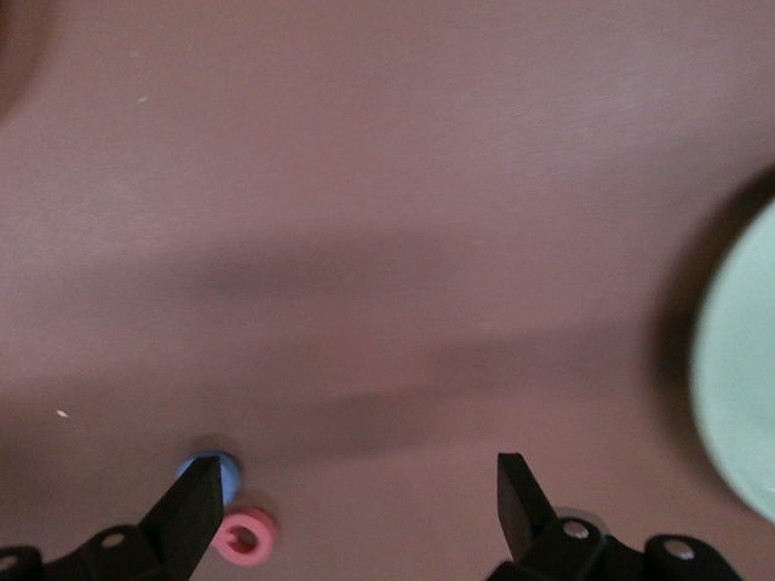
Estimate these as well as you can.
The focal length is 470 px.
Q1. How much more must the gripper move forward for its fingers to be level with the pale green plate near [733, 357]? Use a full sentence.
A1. The forward offset of the pale green plate near [733, 357] from the gripper's fingertips along the gripper's pointing direction is 5.9 centimetres.

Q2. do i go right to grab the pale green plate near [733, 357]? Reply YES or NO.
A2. YES

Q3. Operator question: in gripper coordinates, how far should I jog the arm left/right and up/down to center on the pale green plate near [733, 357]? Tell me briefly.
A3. It's 17.5 centimetres to the right and 2.2 centimetres up.

